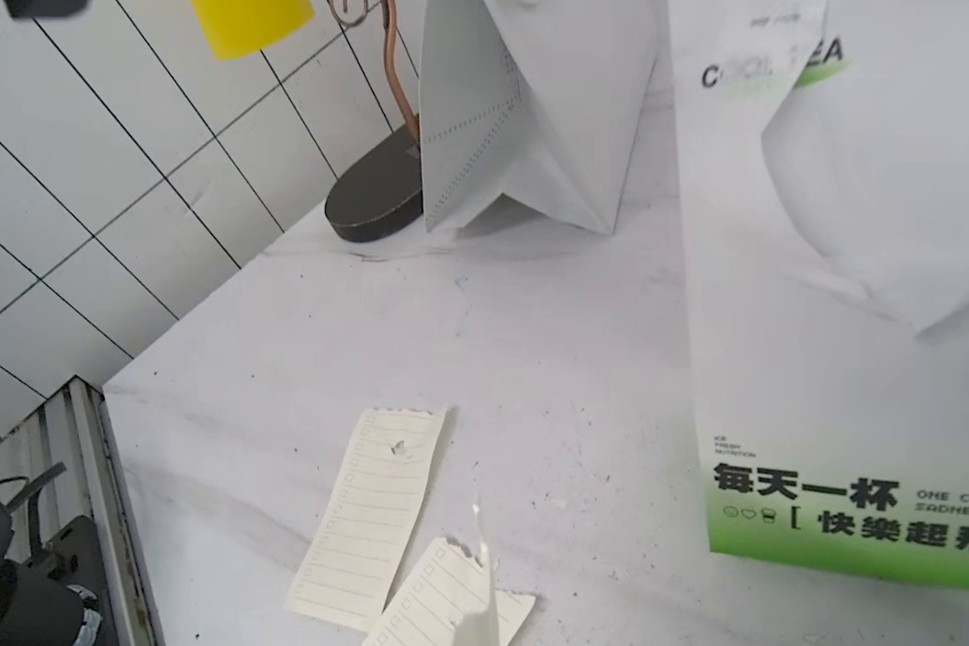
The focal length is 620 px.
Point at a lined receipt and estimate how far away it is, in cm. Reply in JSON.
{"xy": [348, 568], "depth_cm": 35.1}
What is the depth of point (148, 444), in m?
0.50
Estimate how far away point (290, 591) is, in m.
0.36
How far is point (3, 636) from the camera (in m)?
0.34
